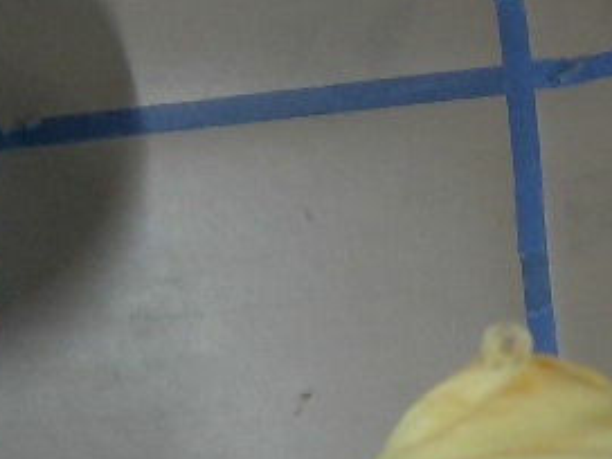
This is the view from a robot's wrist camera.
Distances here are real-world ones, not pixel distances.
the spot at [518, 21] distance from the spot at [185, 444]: 206 mm
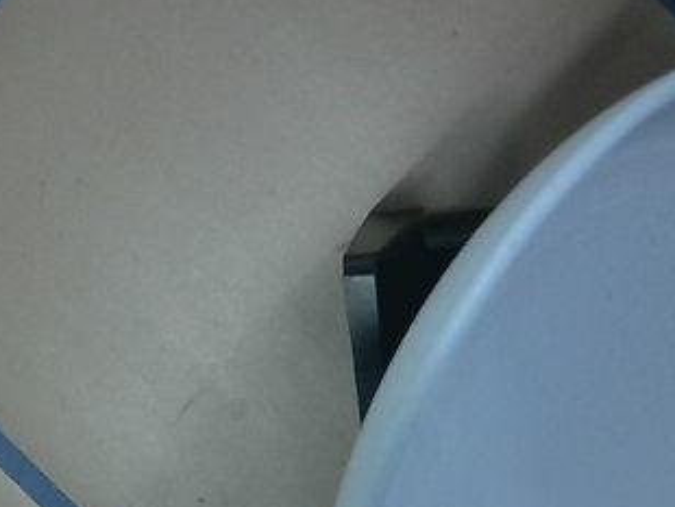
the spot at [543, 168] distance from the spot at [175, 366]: 154 mm
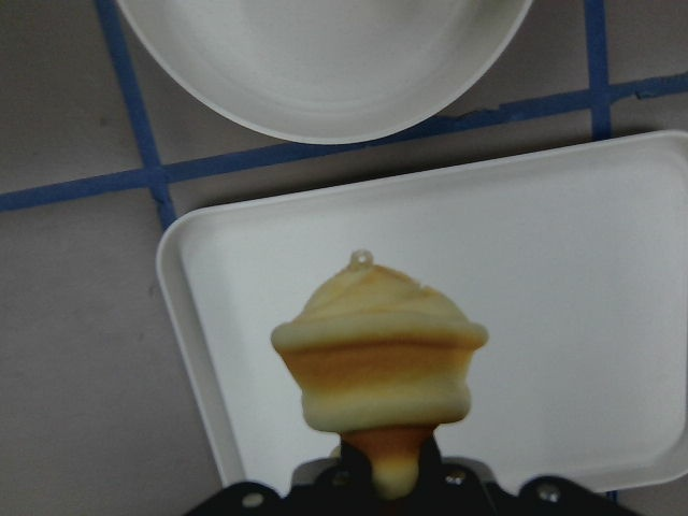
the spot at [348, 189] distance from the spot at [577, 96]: 127 mm
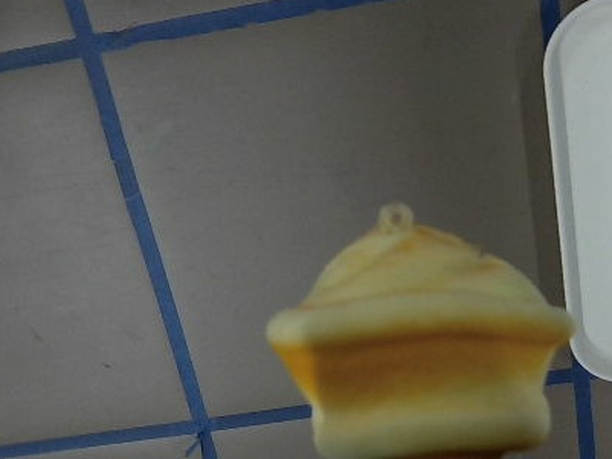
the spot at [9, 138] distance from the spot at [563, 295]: 321 mm
